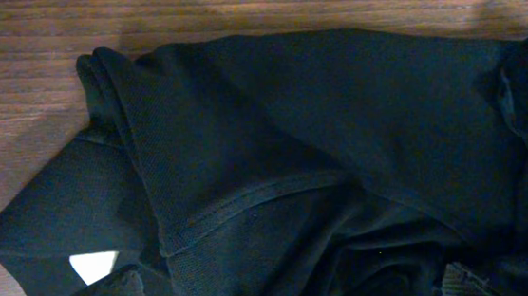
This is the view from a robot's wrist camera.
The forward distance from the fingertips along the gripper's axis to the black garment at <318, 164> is 5.9 cm.
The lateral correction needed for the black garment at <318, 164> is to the right.
